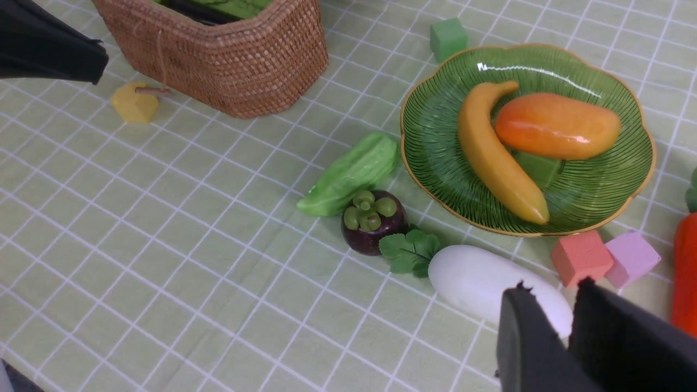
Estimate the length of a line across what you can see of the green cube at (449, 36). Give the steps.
Physical span ≈ 4.6 cm
Endpoints: (430, 47), (464, 29)
Apparent span = √((464 - 430)² + (47 - 29)²) = 38 px
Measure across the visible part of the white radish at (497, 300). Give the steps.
Physical span ≈ 5.4 cm
Endpoints: (489, 321), (514, 263)
Apparent span = √((514 - 489)² + (321 - 263)²) = 63 px
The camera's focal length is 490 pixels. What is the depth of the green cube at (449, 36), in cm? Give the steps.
Distance = focal length × physical span / apparent span = 490 × 4.6 / 38 = 59.3 cm
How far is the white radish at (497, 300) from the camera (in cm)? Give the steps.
Distance = focal length × physical span / apparent span = 490 × 5.4 / 63 = 42.0 cm
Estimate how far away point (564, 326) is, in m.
0.403
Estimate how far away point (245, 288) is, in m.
0.486
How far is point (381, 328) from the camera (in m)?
0.453
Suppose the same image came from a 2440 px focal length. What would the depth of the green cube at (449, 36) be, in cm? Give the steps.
Distance = focal length × physical span / apparent span = 2440 × 4.6 / 38 = 295.4 cm
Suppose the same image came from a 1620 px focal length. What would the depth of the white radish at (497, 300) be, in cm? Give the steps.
Distance = focal length × physical span / apparent span = 1620 × 5.4 / 63 = 138.9 cm
